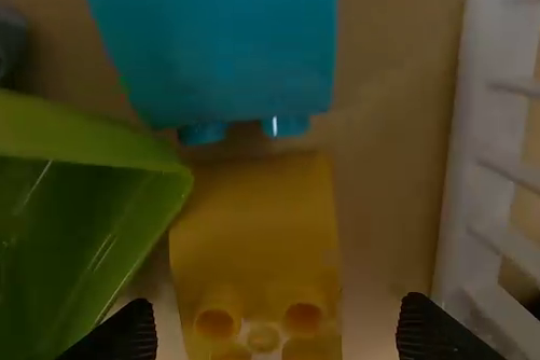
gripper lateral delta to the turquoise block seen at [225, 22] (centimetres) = left by 0.8
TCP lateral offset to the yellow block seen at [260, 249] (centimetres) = left by 0.3
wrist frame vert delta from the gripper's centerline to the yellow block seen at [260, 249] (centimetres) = up by 2.5
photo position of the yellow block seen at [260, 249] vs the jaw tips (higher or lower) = higher
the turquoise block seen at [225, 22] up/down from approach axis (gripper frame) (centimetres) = up by 6.5
